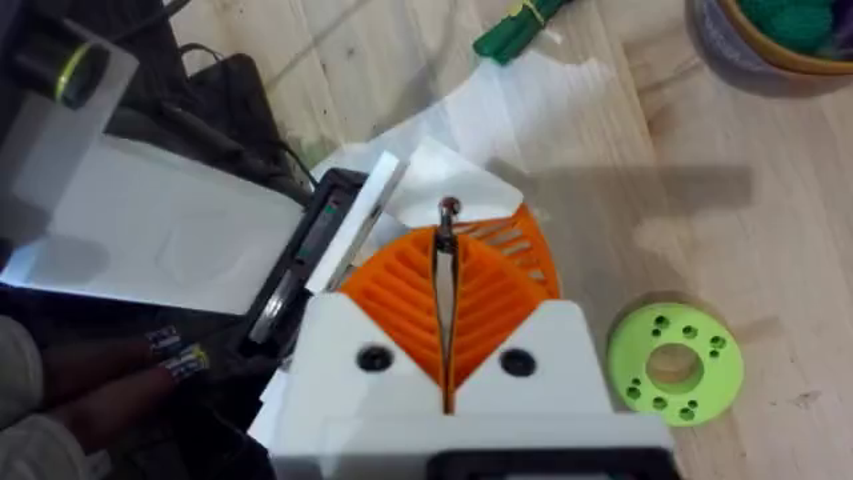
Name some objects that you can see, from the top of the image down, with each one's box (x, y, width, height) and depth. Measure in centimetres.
1. green bundle: [473, 0, 97, 65], 36.1 cm
2. green yarn ball: [762, 5, 71, 48], 27.2 cm
3. lime green plastic ring: [55, 43, 36, 61], 13.4 cm
4. lime green plastic ring: [608, 303, 136, 124], 34.5 cm

